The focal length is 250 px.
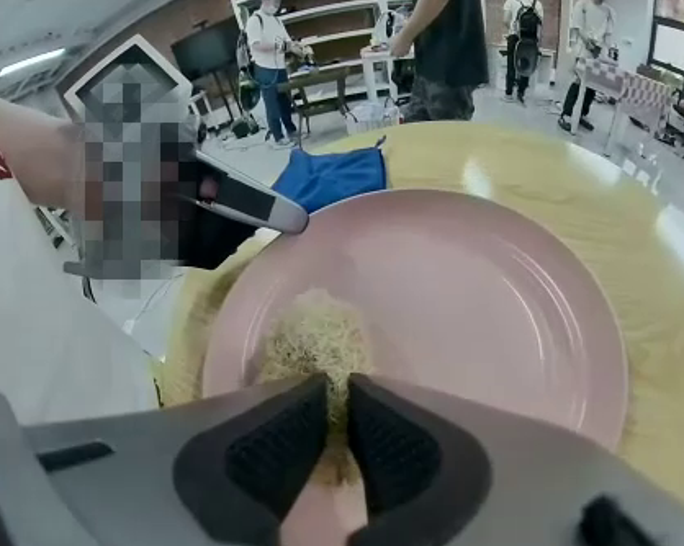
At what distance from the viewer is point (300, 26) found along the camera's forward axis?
2654mm

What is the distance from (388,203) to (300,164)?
181mm

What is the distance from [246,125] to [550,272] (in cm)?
366.1

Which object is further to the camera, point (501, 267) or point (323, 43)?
point (323, 43)

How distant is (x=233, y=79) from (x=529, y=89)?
494.8 centimetres

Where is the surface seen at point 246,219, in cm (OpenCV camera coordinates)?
(-6.7, -3.7, 16.3)

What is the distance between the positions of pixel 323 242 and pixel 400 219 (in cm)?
6.9

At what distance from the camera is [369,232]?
21.0 cm

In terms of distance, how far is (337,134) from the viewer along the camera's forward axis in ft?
8.146

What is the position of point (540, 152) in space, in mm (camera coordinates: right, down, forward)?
(285, -167, 271)

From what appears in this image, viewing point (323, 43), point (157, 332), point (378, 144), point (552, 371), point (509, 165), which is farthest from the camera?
point (323, 43)

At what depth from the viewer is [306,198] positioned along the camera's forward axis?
26.8cm

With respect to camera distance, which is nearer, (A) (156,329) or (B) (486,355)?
(B) (486,355)

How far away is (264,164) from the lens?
2356 millimetres

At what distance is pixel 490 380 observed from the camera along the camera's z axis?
13.7cm

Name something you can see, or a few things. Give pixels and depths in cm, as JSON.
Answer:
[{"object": "sponge", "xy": [311, 326], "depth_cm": 12.1}]

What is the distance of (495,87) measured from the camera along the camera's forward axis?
311.5cm

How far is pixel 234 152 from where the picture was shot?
2777 millimetres
